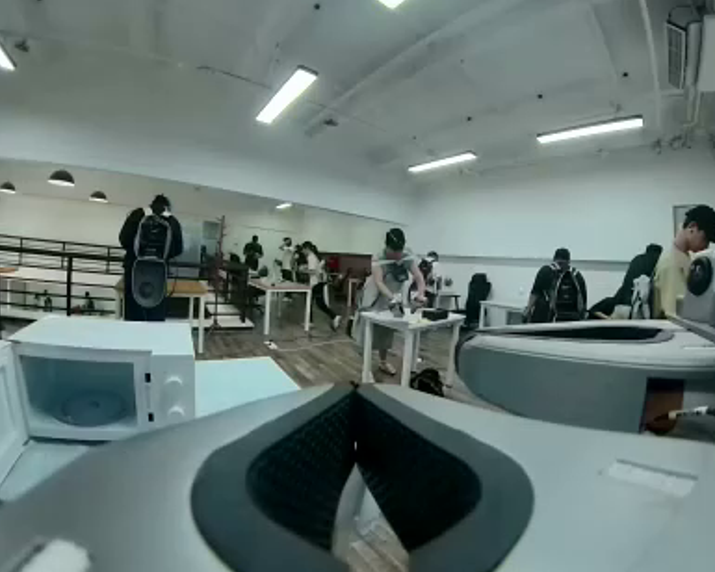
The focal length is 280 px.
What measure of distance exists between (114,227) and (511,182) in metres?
6.926

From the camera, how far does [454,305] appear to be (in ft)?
16.947

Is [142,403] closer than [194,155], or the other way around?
[142,403]

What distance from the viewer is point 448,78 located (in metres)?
2.649

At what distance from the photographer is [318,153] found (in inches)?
174.97

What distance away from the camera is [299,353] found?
133.40 inches

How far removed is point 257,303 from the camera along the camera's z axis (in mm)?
5315

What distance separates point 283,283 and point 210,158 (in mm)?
2205

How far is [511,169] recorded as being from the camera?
427.6 centimetres

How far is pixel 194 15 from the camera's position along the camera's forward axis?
1.830m

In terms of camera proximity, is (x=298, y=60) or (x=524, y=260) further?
(x=524, y=260)

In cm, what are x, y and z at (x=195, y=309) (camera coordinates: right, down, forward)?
(-227.0, 37.2, 365.8)

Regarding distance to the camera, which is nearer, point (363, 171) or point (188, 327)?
point (188, 327)

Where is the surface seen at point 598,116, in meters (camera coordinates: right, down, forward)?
(3.192, -2.106, 2.569)

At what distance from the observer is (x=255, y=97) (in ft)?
11.102

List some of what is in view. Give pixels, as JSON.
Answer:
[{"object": "microwave", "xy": [101, 379]}]

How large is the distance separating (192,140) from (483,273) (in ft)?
17.083

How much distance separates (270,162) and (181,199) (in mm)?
1831
